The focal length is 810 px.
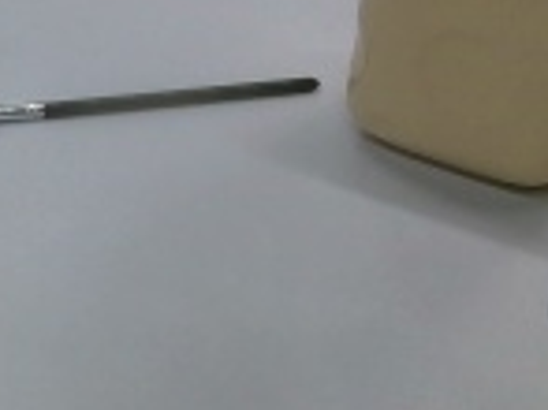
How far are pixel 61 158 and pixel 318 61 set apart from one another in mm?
129

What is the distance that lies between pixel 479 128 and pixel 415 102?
2.2 centimetres

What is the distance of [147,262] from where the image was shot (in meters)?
0.26

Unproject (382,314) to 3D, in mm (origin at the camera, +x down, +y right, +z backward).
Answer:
(31, 29, -251)

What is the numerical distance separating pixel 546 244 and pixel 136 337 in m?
0.14

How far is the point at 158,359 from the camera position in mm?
228

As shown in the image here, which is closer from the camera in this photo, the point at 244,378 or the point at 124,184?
the point at 244,378

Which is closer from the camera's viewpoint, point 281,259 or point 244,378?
point 244,378

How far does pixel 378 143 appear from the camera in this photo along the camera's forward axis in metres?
0.32

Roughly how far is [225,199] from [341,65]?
0.11 m

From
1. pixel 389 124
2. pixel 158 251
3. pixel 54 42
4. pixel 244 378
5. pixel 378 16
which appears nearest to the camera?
pixel 244 378

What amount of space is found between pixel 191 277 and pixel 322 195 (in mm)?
62

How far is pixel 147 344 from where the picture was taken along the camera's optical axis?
9.10 inches

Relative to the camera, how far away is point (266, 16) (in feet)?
1.30

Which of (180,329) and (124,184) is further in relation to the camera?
(124,184)

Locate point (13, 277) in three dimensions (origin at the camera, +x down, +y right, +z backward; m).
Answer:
(0.023, -0.080, -0.244)

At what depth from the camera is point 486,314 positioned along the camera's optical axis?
0.26 meters

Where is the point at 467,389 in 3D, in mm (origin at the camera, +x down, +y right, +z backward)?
(47, 48, -234)

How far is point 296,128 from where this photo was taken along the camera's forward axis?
321 mm

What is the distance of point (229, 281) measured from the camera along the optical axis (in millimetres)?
254

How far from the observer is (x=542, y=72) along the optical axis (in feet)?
0.87

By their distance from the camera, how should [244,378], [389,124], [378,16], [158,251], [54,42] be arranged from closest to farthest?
[244,378], [158,251], [378,16], [389,124], [54,42]

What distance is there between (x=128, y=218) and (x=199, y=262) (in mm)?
31
